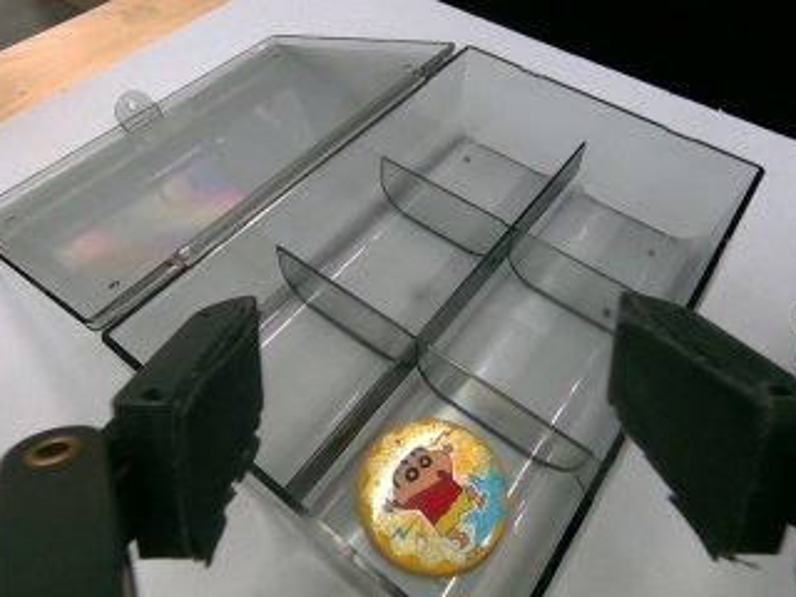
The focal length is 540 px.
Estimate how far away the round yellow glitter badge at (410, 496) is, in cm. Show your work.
Actual size: about 4.2 cm
Opposite edges: (359, 496), (506, 496)
Apparent size = 506 - 359 = 147 px
Distance = focal length * actual size / apparent size = 540 * 4.2 / 147 = 15.4 cm
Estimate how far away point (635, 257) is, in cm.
21.5
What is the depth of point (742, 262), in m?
0.216
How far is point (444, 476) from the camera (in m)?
0.157
